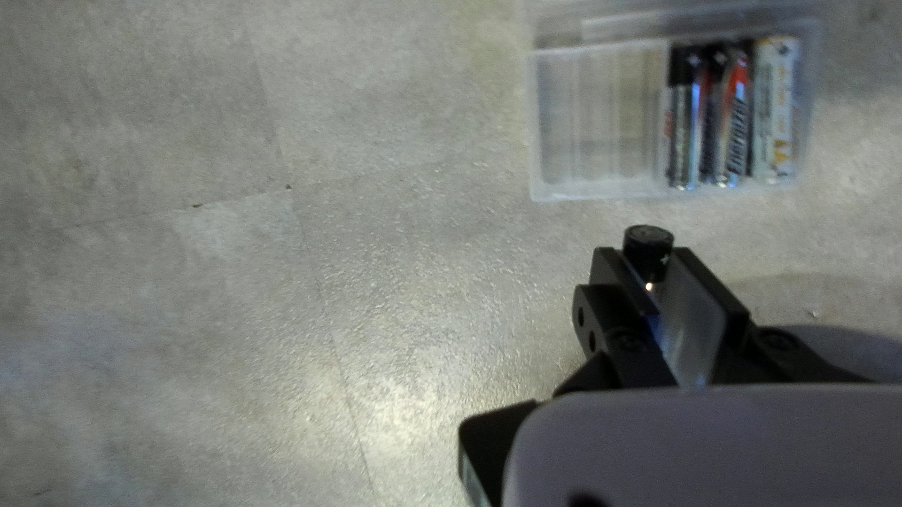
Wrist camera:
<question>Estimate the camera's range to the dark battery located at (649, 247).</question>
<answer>146 mm</answer>
